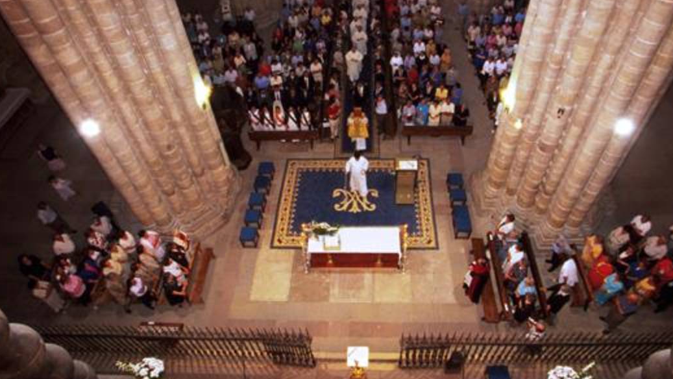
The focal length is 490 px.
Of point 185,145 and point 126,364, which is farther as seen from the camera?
point 185,145

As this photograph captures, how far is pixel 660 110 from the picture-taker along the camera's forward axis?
1553cm

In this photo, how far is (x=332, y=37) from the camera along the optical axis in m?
18.3

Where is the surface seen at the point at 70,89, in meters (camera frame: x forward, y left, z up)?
(9.00, 4.87, 1.83)

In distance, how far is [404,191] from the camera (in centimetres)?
1344

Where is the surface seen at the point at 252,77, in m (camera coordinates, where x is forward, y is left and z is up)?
(17.44, 2.99, 4.01)

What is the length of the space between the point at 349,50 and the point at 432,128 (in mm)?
5596

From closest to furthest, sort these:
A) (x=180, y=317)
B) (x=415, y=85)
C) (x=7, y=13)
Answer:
1. (x=7, y=13)
2. (x=180, y=317)
3. (x=415, y=85)

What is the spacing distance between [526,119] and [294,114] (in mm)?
6678

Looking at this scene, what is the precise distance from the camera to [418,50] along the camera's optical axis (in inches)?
655

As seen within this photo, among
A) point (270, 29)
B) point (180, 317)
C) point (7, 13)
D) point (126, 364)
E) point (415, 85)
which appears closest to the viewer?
point (7, 13)

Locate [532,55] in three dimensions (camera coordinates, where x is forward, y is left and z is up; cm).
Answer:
(954, -390, 266)

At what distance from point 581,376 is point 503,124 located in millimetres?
5552

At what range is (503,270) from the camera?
1103cm

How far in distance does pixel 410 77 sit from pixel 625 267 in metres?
8.38

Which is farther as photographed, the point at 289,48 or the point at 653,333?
the point at 289,48

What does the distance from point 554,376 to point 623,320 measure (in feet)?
9.84

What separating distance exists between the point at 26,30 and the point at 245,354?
7249 mm

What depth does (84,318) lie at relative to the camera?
1148cm

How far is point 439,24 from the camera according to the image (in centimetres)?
1809

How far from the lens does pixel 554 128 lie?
1004 centimetres

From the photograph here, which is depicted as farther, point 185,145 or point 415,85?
point 415,85

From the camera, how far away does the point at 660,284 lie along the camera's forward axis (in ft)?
32.9
